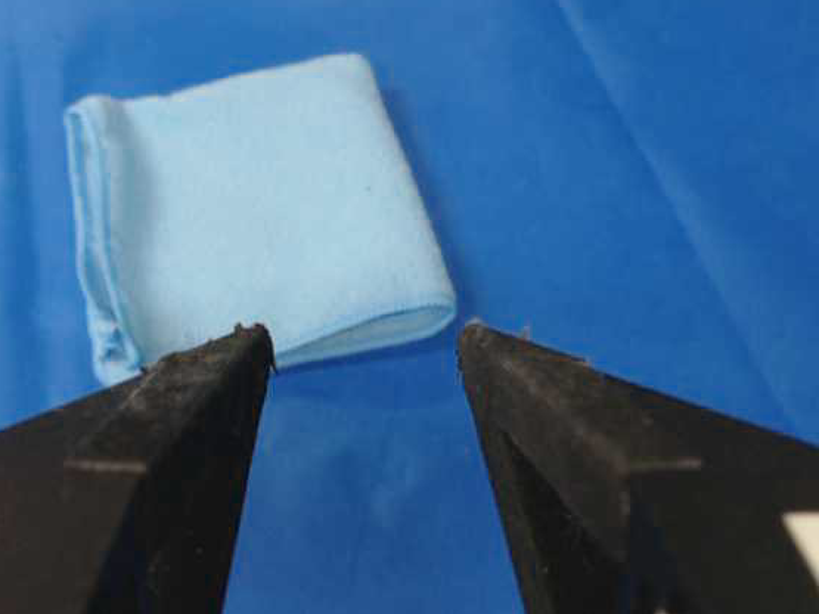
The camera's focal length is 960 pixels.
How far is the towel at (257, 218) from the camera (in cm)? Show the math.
Real size ~ 14.4 cm
Opposite edges: (77, 249), (417, 192)
Size in the image = sqrt((417 - 77)**2 + (249 - 192)**2) = 345 px
Depth = focal length * real size / size in the image = 960 * 14.4 / 345 = 40.1 cm
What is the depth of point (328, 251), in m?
0.389
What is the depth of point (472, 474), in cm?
34.2
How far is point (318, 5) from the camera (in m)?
0.500
